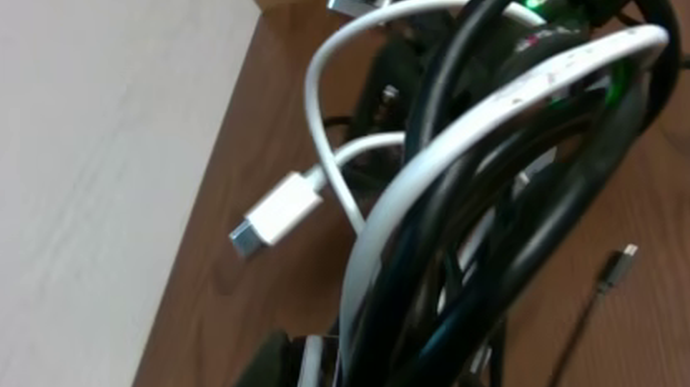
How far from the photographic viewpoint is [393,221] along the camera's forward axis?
0.265 feet

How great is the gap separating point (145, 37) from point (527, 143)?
26.55 inches

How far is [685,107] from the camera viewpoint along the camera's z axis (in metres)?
0.48

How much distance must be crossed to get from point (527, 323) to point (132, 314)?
400mm

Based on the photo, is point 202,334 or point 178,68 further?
point 178,68

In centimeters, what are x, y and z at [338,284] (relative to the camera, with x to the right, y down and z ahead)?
(-0.7, 8.8, 52.6)

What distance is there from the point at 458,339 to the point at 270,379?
1.05 inches

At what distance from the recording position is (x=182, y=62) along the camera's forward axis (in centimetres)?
72.5

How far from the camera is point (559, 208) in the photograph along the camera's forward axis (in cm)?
7.3

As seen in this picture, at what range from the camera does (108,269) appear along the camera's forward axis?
0.56 metres

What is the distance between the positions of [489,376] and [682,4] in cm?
44.1

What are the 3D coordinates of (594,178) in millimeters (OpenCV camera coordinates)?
(35, -2, 75)

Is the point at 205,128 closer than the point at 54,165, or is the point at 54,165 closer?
the point at 54,165

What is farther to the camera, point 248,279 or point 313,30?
point 313,30

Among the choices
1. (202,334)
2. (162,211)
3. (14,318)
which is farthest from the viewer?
(162,211)

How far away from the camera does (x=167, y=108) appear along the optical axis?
68.1 cm

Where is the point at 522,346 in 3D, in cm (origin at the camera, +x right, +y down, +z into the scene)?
(13.6, 11.7, 42.0)

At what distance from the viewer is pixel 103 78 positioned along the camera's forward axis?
1.953 feet

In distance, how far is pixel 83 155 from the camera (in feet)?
1.82

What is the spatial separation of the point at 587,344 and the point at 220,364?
32.9cm

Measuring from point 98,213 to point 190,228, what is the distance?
0.13 metres

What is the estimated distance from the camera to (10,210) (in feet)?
1.56

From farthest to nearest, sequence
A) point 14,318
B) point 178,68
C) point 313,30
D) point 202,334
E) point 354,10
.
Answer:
point 313,30, point 178,68, point 202,334, point 14,318, point 354,10
